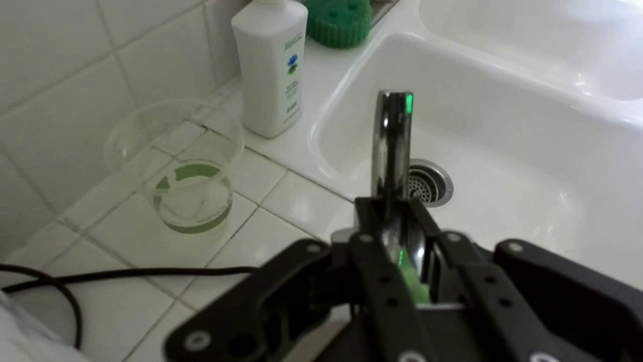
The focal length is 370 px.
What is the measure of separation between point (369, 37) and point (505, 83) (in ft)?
0.81

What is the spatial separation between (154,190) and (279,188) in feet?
0.50

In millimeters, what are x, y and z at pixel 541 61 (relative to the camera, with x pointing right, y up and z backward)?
(539, 295, -907)

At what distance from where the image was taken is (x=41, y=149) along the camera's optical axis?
295 mm

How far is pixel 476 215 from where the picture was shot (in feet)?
2.10

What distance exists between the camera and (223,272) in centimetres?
31.6

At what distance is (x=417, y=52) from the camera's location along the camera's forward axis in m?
0.65

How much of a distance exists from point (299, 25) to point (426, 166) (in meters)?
0.43

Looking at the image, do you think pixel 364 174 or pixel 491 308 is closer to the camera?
pixel 491 308

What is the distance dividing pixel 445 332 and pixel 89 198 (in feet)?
1.22

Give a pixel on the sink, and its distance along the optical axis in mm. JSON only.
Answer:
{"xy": [502, 176], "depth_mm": 691}

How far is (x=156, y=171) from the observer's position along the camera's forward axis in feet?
1.26

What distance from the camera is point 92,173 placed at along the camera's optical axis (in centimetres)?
35.2

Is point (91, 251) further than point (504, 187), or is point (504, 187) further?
point (504, 187)

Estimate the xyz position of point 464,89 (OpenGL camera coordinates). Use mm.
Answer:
(256, 166, -662)

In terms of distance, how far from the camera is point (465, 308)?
0.313ft

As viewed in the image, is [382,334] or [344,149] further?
[344,149]

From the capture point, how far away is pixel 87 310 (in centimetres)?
29.5
